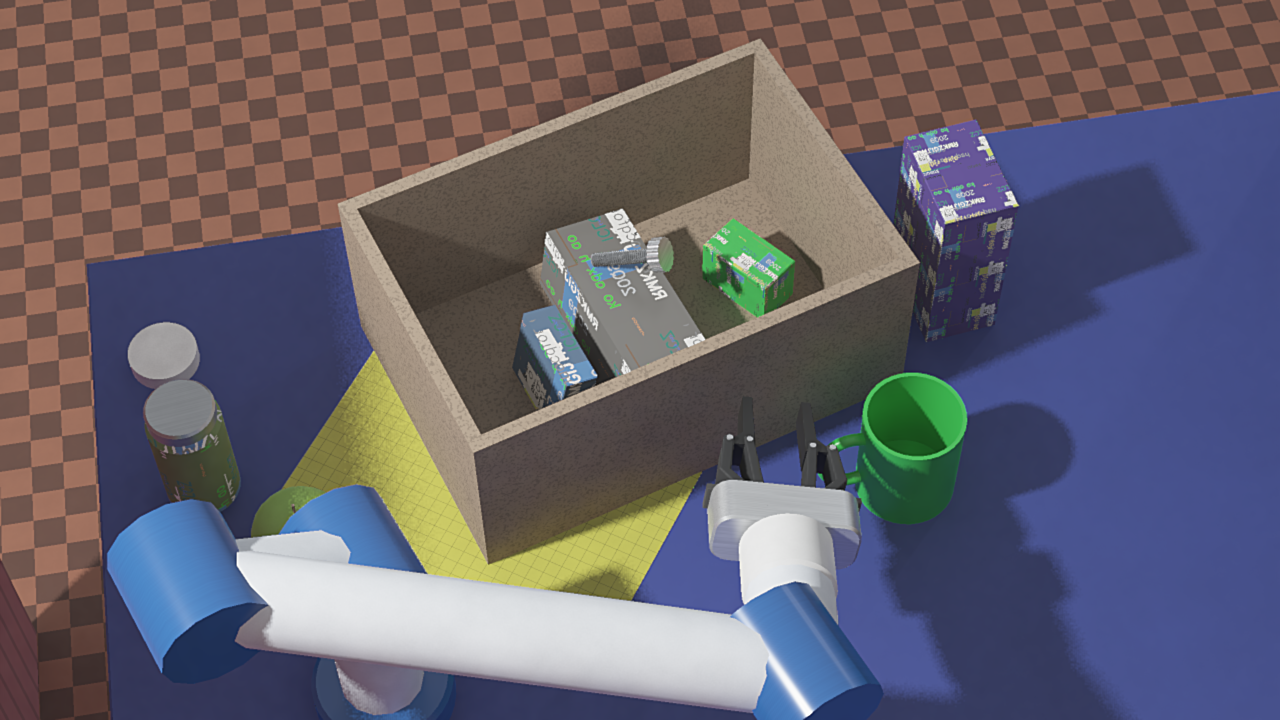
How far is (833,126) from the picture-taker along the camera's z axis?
9.669ft

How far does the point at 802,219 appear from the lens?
1.982m

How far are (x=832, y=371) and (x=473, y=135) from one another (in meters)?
1.166

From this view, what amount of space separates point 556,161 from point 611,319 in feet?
0.460

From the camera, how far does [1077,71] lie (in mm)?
2994

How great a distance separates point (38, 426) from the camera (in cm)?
270.8

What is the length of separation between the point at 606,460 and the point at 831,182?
0.964ft

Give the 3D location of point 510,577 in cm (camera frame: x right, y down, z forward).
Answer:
(-10.3, 17.3, 185.0)

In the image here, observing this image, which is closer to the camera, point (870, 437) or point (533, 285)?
point (870, 437)

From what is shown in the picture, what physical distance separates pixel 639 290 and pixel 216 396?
36.6 cm

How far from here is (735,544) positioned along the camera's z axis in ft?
5.477

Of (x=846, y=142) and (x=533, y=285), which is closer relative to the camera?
(x=533, y=285)

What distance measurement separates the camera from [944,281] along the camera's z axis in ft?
6.245

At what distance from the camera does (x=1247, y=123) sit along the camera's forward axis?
6.901ft

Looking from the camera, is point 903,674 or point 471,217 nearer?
point 903,674

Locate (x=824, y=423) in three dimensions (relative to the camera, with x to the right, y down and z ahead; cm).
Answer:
(15.3, 5.3, 192.9)

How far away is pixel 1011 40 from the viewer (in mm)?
3024

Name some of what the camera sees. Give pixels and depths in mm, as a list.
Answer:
- mug (909,430): 1902 mm
- cap (163,354): 1956 mm
